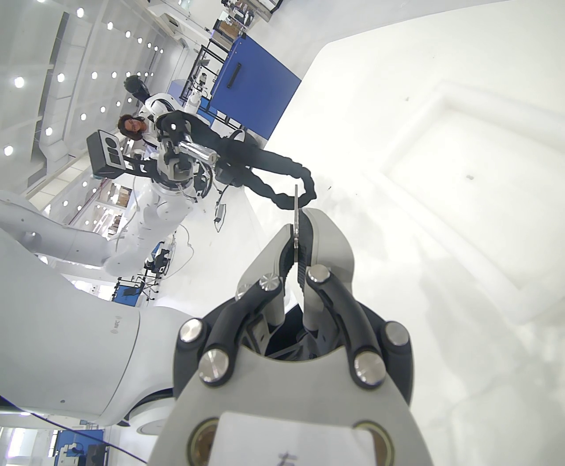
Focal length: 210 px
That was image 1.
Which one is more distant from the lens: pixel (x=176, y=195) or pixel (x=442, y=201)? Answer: pixel (x=176, y=195)
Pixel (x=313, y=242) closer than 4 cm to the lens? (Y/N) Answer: N
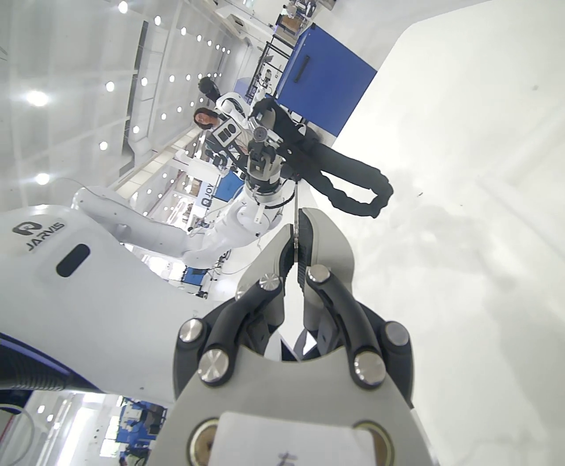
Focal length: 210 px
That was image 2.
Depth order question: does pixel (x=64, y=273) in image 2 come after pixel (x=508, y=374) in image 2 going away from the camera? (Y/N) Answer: Y
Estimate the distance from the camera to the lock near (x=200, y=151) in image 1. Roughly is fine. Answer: 28 cm
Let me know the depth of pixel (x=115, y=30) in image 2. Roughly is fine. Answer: 313 cm
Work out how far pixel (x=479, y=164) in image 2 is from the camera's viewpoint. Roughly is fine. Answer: 30 cm
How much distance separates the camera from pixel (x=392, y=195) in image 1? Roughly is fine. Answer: 33 cm
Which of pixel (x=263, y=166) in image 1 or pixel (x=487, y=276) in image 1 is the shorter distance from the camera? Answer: pixel (x=487, y=276) in image 1
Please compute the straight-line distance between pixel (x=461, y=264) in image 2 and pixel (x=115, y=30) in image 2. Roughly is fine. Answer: 535 cm
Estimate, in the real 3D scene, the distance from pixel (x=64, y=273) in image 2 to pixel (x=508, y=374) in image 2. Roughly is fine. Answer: 57 cm
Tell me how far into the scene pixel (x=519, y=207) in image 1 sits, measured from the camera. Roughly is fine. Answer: 20 cm
